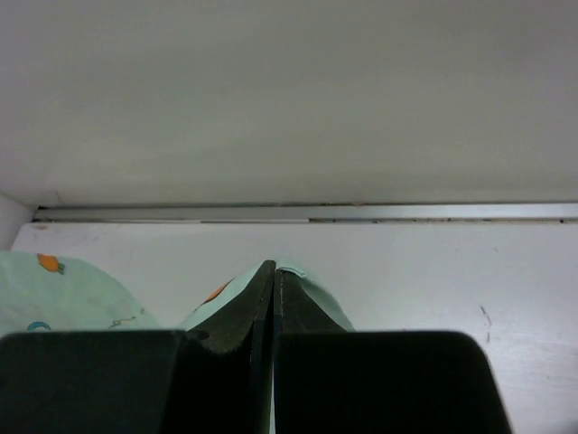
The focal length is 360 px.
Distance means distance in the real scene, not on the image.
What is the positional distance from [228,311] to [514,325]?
1.445 feet

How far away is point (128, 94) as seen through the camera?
384mm

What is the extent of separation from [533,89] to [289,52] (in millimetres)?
221

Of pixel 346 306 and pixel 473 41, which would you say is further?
pixel 346 306

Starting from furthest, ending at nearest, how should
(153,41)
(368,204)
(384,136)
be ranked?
1. (368,204)
2. (384,136)
3. (153,41)

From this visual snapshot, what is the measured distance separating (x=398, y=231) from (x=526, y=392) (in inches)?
9.26

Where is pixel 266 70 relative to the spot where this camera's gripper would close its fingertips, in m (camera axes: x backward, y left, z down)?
(-0.183, 0.017, -0.159)

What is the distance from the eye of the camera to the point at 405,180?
478 mm

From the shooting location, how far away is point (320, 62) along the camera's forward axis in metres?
0.318

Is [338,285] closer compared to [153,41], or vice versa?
[153,41]

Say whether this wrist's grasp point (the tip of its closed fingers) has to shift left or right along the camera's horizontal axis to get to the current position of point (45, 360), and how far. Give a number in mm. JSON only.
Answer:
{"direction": "left", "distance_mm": 17}

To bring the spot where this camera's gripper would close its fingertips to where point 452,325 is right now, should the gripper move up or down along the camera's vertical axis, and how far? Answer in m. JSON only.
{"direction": "down", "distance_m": 0.110}

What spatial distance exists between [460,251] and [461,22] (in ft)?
0.971

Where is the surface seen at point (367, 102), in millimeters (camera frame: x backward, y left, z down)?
(-356, -76, -117)

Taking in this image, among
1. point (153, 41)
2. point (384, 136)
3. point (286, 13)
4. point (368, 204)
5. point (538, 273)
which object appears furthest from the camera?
point (368, 204)

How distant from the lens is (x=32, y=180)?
24.45 inches

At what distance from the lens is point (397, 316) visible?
45.4 centimetres

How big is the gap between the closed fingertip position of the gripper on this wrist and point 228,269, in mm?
414

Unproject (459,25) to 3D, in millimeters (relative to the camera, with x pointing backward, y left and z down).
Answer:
(-270, -129, -148)

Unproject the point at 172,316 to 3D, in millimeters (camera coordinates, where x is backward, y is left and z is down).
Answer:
(-536, 178, 146)

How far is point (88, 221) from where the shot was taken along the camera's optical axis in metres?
0.684

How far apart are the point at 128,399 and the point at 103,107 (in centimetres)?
45.3

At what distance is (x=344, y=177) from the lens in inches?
19.35

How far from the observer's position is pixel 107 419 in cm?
2.9

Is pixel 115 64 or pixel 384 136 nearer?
pixel 115 64

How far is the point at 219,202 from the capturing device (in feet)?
2.010

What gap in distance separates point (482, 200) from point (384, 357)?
1.757ft
